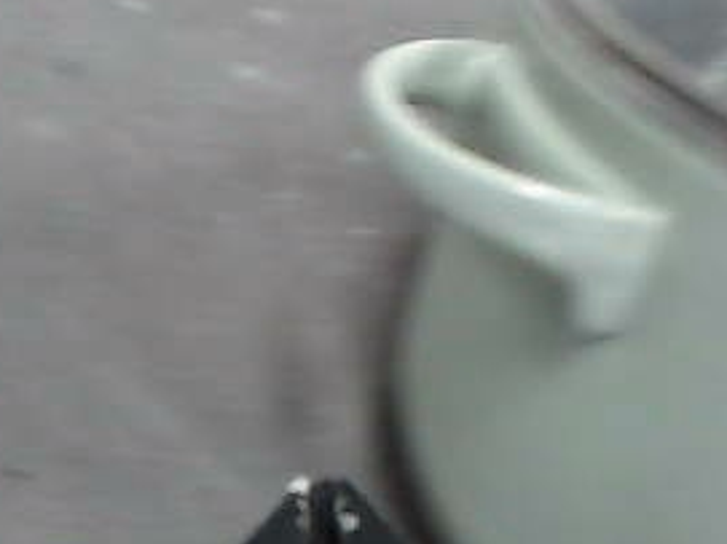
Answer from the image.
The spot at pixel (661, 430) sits 216mm from the camera.
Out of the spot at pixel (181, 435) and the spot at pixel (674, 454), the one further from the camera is the spot at pixel (181, 435).
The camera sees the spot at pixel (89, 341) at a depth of 346mm.
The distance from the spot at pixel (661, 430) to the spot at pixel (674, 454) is 5mm.
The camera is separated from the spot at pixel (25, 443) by 306mm.
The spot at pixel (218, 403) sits 333mm from the camera.
